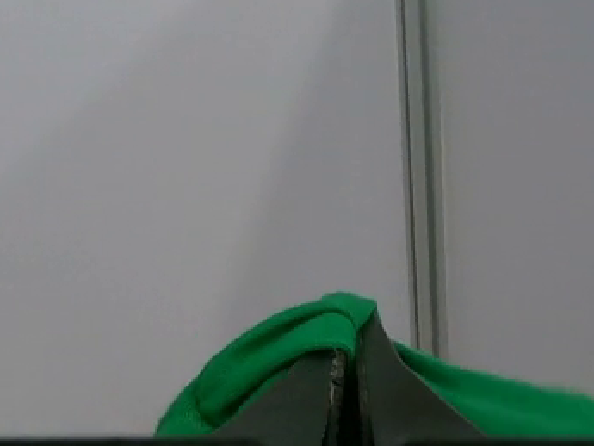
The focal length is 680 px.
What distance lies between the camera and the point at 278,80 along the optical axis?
61.3cm

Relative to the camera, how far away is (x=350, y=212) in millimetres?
672

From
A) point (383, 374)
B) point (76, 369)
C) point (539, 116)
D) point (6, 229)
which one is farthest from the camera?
point (76, 369)

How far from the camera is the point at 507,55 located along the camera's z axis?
541 mm

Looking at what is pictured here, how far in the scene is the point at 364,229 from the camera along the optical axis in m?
0.682

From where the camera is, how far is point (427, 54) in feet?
2.069

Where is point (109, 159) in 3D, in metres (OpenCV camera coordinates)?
(-0.154, -0.053, 0.575)

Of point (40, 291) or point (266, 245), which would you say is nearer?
point (40, 291)

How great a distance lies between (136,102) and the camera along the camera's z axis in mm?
573

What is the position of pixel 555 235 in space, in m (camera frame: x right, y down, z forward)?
(0.205, 0.010, 0.519)

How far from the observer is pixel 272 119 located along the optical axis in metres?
0.619

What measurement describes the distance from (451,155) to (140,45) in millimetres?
292

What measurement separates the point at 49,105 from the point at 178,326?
0.222 meters

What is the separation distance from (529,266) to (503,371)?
11.7 cm

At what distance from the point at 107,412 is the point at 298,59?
36.4cm

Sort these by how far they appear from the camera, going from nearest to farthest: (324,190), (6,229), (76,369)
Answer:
1. (6,229)
2. (76,369)
3. (324,190)

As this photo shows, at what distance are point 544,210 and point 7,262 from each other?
0.436m

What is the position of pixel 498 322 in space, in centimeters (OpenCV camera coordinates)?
(18.6, 9.2, 60.6)

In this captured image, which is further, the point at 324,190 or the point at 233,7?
the point at 324,190

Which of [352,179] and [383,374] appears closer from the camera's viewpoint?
[383,374]

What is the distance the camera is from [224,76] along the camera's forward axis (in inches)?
23.41

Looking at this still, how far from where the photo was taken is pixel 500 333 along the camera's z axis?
606mm

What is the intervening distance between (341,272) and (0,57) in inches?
14.03
